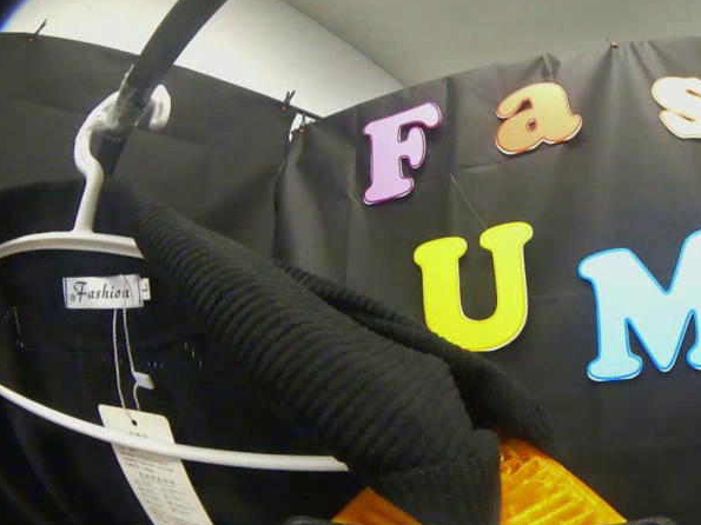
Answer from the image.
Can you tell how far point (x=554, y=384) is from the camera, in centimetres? around 62 centimetres
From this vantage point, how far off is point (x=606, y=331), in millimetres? around 578 millimetres
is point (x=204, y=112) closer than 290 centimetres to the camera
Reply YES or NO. YES
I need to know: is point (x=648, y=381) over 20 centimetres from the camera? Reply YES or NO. YES
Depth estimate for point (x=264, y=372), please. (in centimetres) around 11 centimetres
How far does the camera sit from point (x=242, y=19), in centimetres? around 209 centimetres
